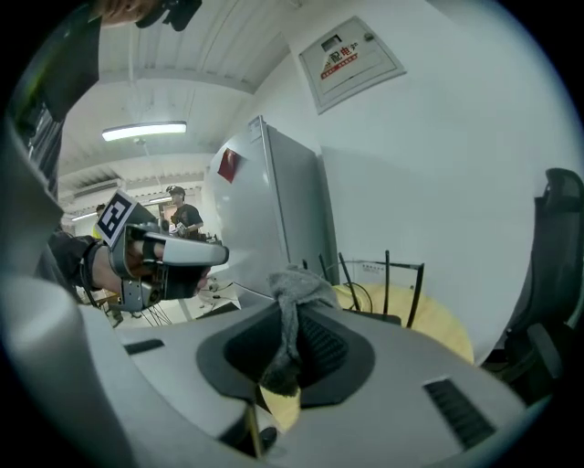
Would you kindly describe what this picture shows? A wide-angle indoor view shows a grey cloth hanging over a dark-rimmed opening, a hand with a device bearing a black-and-white marker, a tall grey cabinet-like unit, a black chair and a person in the background.
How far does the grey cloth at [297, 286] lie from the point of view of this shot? 0.101m, roughly.
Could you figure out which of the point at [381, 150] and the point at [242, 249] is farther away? The point at [242, 249] is further.
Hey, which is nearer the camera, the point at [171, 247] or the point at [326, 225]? The closer one is the point at [171, 247].
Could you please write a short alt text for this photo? Fisheye view of a white-walled room with a grey cloth draped in the foreground and a hand-held device at the left.
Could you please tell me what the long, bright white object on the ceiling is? A ceiling light
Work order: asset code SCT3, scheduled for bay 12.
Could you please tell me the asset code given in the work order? SCT3
